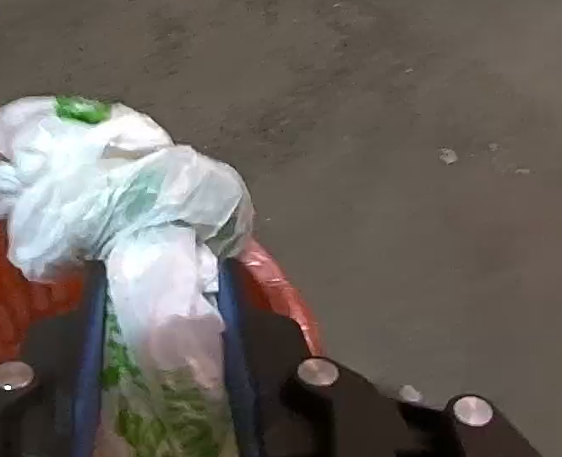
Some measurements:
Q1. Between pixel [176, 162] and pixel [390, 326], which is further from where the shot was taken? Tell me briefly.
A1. Comparing how far pixel [390, 326] and pixel [176, 162] are from the camera, the farther is pixel [390, 326].

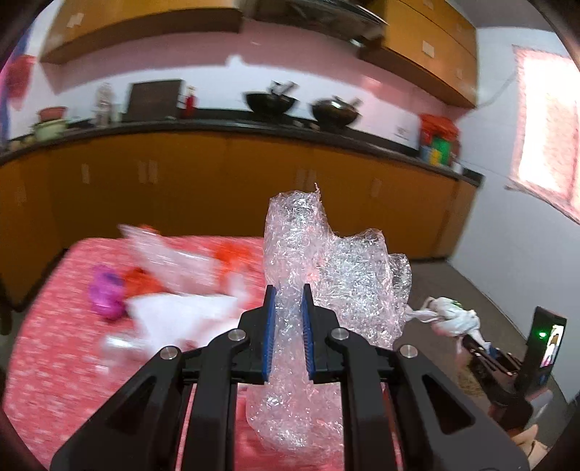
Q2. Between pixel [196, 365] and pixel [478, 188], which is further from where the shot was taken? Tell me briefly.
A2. Comparing how far pixel [478, 188] and pixel [196, 365] are from the camera, the farther is pixel [478, 188].

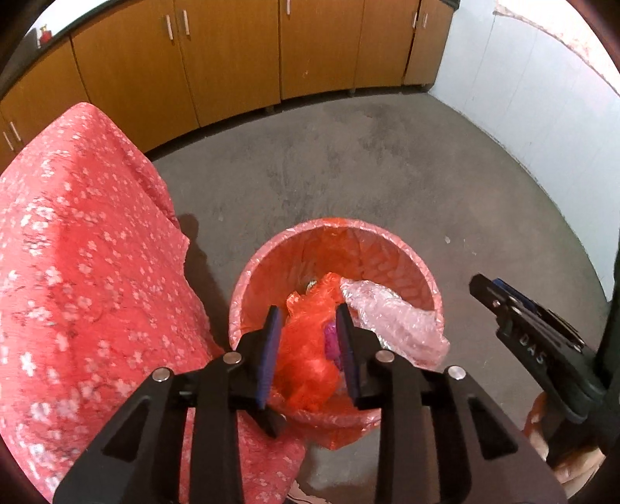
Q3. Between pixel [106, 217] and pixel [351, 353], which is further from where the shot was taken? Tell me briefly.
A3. Comparing how far pixel [351, 353] and pixel [106, 217] are from the camera, the farther is pixel [106, 217].

